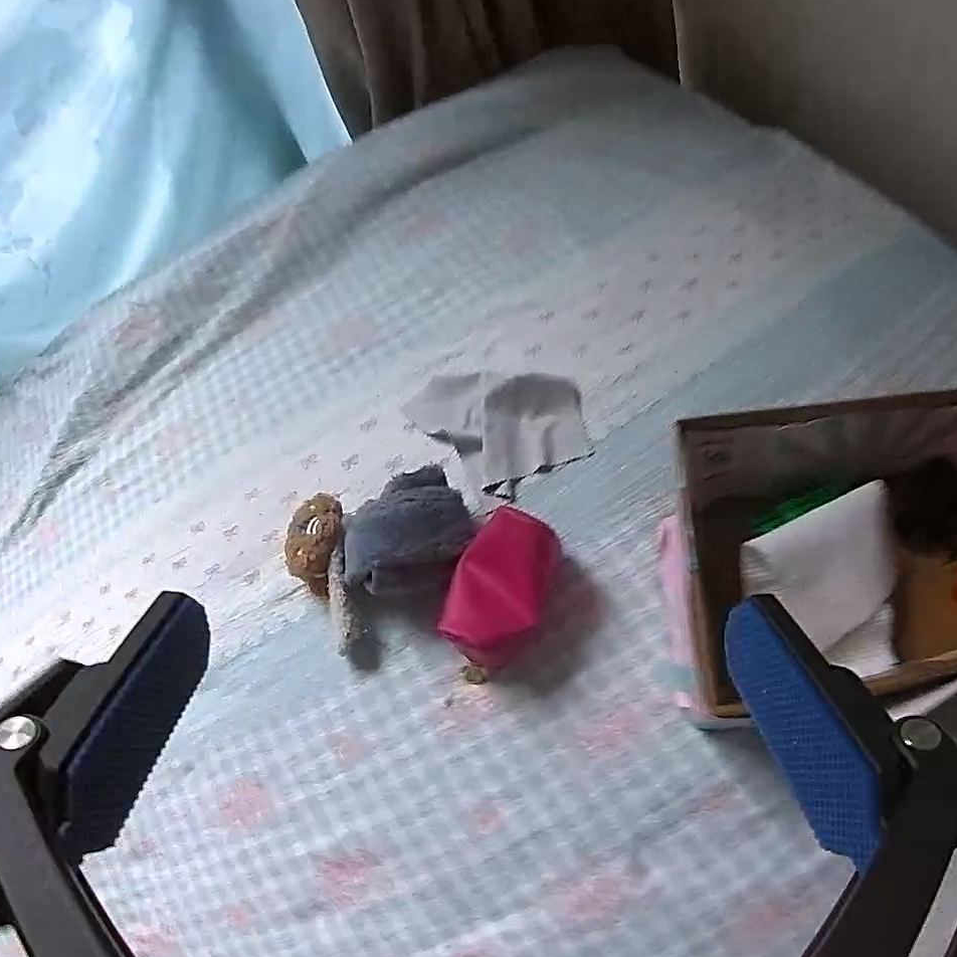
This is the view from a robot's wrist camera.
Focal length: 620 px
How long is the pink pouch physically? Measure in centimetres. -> 9.9cm
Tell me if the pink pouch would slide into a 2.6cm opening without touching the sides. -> no
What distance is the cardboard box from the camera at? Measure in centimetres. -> 33.4cm
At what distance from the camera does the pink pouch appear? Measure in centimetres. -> 38.1cm
